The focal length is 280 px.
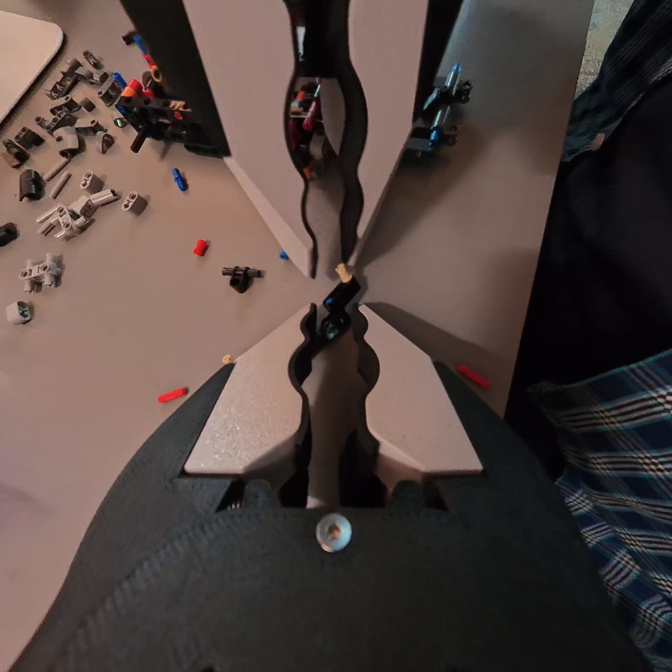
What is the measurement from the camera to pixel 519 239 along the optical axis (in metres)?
0.149

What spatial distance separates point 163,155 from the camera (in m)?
0.207

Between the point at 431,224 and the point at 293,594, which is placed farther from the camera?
the point at 431,224

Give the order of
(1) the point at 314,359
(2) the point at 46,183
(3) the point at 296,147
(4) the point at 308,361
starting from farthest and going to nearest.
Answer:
1. (2) the point at 46,183
2. (3) the point at 296,147
3. (1) the point at 314,359
4. (4) the point at 308,361

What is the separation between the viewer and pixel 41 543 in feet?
0.505

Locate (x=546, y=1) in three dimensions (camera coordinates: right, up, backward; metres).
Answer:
(0.135, 0.214, -0.180)

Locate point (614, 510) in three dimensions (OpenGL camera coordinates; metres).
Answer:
(0.141, -0.088, -0.143)

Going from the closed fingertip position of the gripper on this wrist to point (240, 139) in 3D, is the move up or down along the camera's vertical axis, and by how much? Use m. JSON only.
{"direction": "up", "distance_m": 0.045}

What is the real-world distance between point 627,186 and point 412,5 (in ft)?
0.440

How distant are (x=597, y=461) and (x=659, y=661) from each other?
0.124m

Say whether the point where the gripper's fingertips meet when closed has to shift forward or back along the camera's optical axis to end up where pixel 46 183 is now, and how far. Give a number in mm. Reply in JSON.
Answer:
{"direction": "forward", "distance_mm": 71}

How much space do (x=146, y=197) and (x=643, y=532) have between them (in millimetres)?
343

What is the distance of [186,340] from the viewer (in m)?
0.169

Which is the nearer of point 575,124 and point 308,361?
point 308,361

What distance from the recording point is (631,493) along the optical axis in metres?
0.127

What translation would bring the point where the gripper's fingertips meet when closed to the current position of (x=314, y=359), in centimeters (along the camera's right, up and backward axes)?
(-1.2, -2.8, -0.1)

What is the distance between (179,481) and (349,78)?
124mm

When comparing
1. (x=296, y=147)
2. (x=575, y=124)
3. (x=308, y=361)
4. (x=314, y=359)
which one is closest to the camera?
(x=308, y=361)

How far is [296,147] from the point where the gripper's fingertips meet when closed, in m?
0.106

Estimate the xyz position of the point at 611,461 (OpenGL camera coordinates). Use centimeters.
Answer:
(12.7, -5.8, -13.0)

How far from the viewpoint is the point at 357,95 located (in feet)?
0.306

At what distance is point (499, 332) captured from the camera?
0.140 m

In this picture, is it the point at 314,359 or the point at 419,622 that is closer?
the point at 419,622

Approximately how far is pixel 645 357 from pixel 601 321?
27 millimetres

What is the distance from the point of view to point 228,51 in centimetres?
7.3

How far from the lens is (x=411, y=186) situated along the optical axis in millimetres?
167

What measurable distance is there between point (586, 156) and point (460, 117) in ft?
0.278
